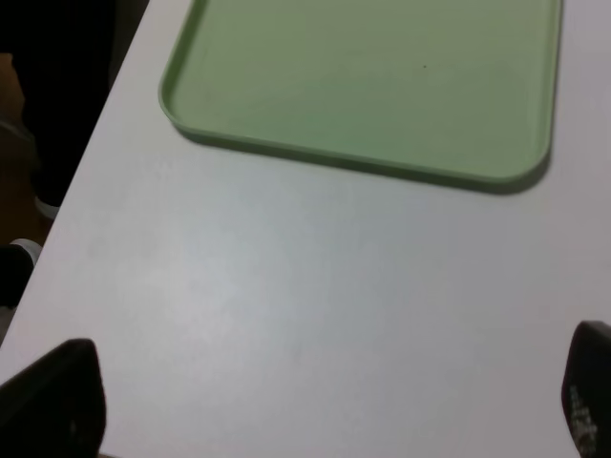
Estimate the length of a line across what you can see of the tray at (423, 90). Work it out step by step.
Physical size ≈ 26.4 cm
Edge pixels: (159, 95), (553, 95)
Apparent size = 553 − 159 = 394 px
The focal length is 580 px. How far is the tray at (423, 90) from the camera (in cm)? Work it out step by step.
Distance from the camera = focal length × physical size ÷ apparent size = 580 × 26.4 ÷ 394 = 38.9 cm
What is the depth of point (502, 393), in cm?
32.0
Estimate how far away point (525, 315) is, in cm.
33.6
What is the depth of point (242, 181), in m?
0.381
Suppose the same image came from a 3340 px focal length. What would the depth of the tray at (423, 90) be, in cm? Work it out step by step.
Distance from the camera = focal length × physical size ÷ apparent size = 3340 × 26.4 ÷ 394 = 223.8 cm
